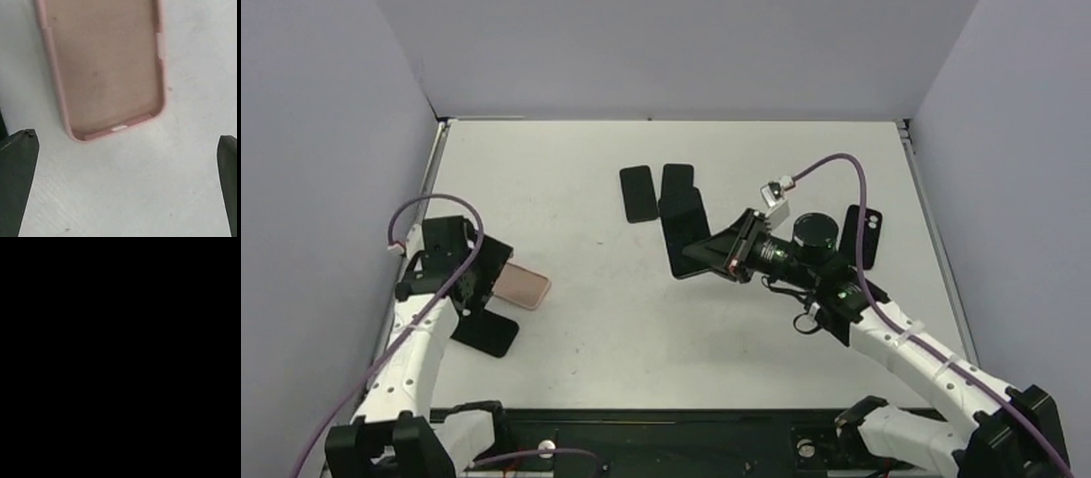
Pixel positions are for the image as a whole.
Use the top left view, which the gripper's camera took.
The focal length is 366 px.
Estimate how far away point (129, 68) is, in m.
0.251
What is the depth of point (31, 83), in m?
0.224
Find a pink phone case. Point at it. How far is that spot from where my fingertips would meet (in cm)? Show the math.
Where the fingertips would meet: at (125, 141), depth ≈ 14.9 cm
Pink phone case: at (95, 12), depth ≈ 22.5 cm
Forward = object depth − fingertip depth = 22.5 − 14.9 = 7.6 cm
Right of the fingertips ≈ -2.1 cm
Down from the fingertips ≈ -7.1 cm
Straight-line distance = √(forward² + right² + down²) = √(7.6² + (-2.1)² + (-7.1)²) = 10.6 cm
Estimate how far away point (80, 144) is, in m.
0.258
